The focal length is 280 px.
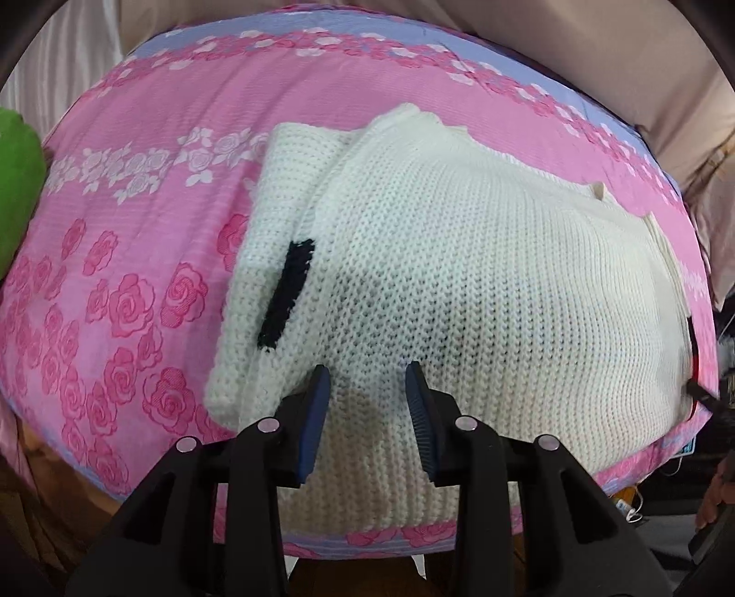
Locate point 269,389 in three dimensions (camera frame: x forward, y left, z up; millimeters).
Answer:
(102, 37, -33)

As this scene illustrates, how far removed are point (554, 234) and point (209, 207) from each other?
22.6 centimetres

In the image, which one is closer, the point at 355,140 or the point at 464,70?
the point at 355,140

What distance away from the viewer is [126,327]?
0.414ft

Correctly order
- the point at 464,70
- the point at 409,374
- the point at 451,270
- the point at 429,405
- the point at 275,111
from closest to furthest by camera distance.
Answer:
the point at 429,405 < the point at 409,374 < the point at 451,270 < the point at 275,111 < the point at 464,70

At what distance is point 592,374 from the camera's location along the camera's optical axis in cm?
12.0

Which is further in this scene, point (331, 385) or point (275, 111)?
point (275, 111)

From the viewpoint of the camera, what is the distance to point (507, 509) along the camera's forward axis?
0.043 meters

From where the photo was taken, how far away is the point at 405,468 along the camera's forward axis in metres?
0.102

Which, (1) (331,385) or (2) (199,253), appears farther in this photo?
(2) (199,253)

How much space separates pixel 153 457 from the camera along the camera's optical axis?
4.25 inches

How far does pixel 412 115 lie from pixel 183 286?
195mm

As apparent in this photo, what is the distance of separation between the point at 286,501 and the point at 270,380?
52mm

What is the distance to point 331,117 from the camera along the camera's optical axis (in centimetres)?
20.1

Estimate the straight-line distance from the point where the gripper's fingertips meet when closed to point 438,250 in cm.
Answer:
6.9

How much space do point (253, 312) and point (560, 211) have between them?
210 millimetres

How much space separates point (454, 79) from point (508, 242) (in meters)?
0.276

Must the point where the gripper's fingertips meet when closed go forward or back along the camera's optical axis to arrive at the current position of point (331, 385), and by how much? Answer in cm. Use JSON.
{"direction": "back", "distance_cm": 2.2}

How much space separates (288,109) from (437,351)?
0.743 ft

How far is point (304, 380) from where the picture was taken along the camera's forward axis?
0.107 meters

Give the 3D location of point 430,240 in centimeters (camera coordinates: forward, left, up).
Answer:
(13.3, -3.1, 3.1)

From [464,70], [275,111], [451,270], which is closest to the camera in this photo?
[451,270]

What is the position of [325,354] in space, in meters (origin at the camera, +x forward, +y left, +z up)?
(0.111, 0.016, -0.020)

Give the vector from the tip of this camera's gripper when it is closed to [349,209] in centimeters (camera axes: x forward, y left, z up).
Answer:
(0.0, 0.8, 8.0)

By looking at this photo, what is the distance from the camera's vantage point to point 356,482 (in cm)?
10.0

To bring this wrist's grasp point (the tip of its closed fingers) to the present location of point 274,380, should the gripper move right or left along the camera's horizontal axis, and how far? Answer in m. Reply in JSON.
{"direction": "left", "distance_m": 0.036}

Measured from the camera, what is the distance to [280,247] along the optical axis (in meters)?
0.123
